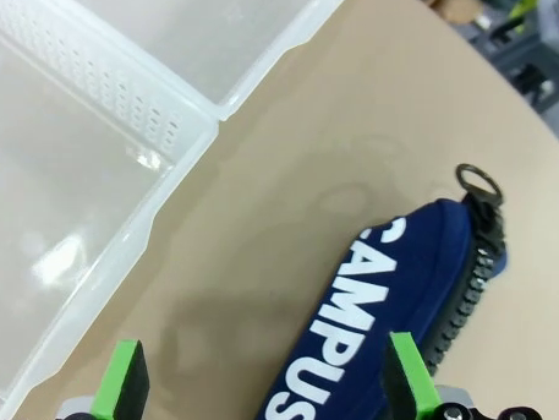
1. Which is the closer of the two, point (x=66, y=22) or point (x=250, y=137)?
Point (x=66, y=22)
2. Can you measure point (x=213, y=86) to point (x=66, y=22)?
112 mm
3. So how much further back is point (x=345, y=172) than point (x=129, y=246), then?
121 mm
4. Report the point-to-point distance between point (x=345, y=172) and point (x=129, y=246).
172 mm
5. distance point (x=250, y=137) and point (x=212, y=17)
96 mm
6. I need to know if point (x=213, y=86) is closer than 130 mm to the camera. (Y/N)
N
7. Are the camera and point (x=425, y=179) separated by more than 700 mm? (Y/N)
N
